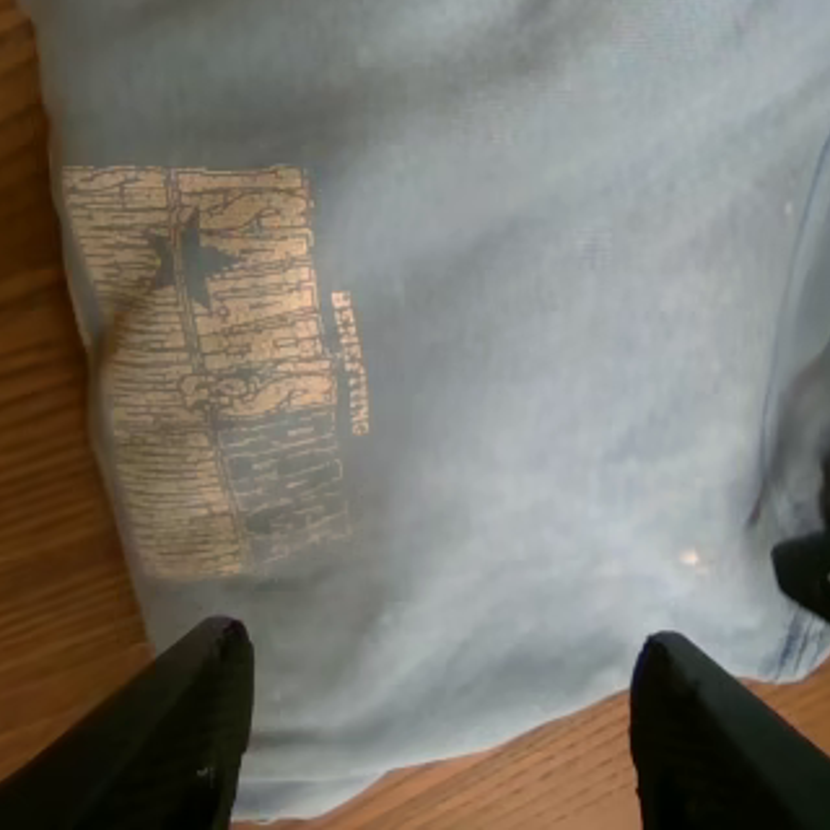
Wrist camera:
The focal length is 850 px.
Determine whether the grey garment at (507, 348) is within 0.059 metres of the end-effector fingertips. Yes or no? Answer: no
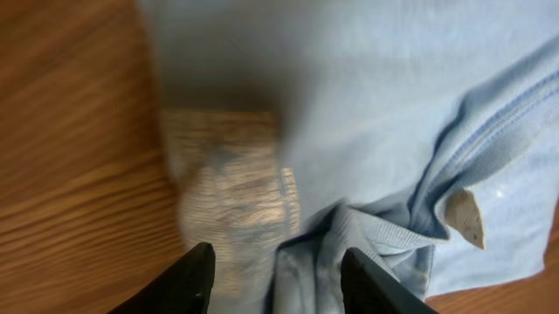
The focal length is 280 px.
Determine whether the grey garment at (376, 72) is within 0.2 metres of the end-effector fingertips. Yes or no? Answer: yes
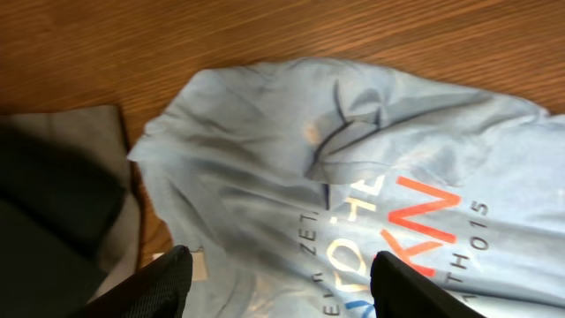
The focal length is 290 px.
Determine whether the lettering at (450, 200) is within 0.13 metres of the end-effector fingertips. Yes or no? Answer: no
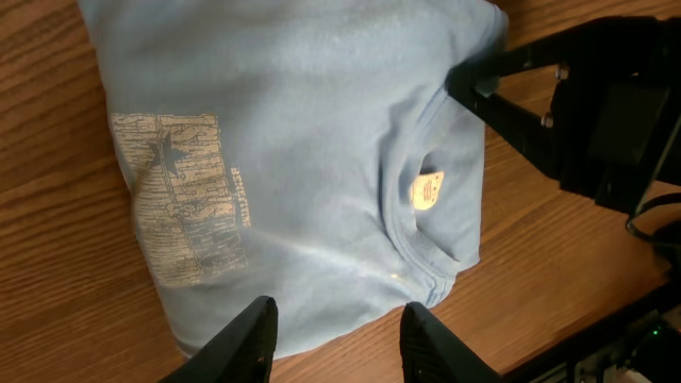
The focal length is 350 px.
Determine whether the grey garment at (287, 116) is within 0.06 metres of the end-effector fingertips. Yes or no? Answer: no
